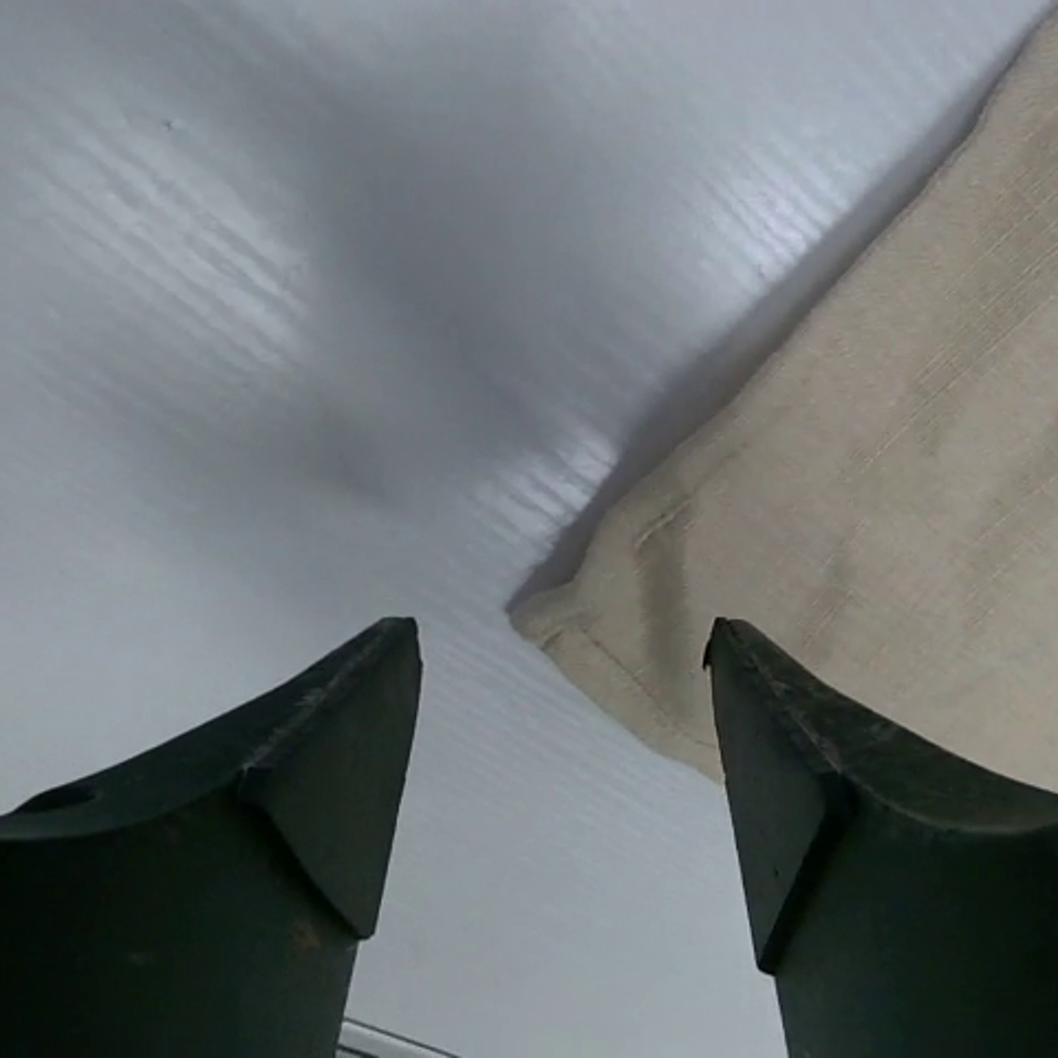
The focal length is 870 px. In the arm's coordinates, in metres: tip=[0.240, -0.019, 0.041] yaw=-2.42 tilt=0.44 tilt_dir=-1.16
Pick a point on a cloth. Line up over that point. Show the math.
Cloth: at (999, 494)
Where the gripper would land: (545, 545)
Gap right in the picture: about 0.099 m
Gap up in the picture: about 0.005 m
Picture right, in the arm's axes = (cos(yaw), sin(yaw)) = (cos(-2.42), sin(-2.42)) = (-0.751, -0.661)
Picture up, in the arm's axes = (-sin(yaw), cos(yaw)) = (0.661, -0.751)
Move = gap right * picture right + gap up * picture up = 0.099 * (-0.751, -0.661) + 0.005 * (0.661, -0.751) = (-0.071, -0.069) m
Target = tip + move = (0.240, -0.019) + (-0.071, -0.069) = (0.169, -0.088) m
Distance to move = sqrt((-0.071)^2 + (-0.069)^2) = 0.099 m
Lined up already (within 0.02 m)? 0.099 >= 0.02, so no
